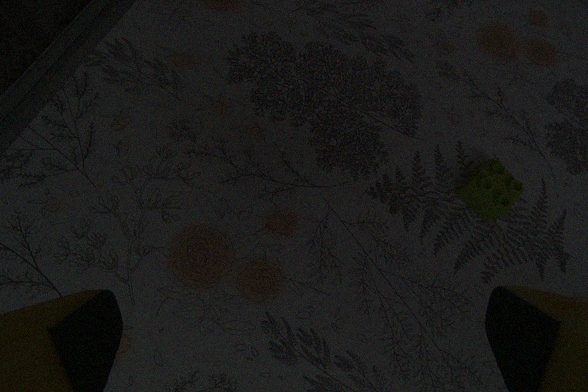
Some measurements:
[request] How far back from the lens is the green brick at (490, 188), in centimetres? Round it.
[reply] 26 cm.
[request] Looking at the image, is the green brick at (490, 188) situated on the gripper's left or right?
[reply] Right.
